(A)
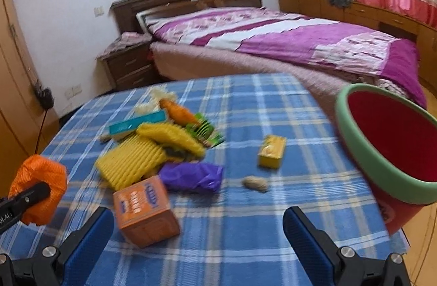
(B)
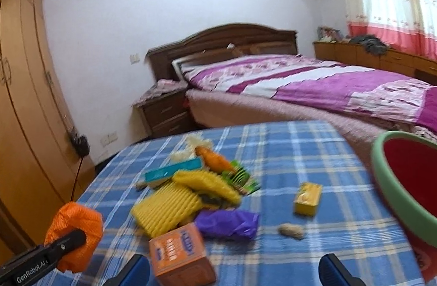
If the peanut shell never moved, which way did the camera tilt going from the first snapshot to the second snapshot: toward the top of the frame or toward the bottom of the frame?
toward the top of the frame

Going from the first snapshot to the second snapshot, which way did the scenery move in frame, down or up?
down

